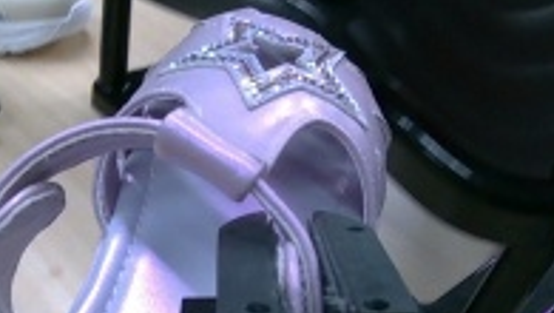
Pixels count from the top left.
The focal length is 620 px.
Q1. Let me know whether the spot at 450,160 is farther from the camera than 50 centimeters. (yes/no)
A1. No.

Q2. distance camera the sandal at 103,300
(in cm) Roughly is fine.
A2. 12

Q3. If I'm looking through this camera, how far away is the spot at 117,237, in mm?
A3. 133

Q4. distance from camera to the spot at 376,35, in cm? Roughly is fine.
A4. 24

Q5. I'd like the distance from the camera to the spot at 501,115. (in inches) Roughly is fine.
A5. 8

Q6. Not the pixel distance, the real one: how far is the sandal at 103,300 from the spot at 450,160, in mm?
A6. 117

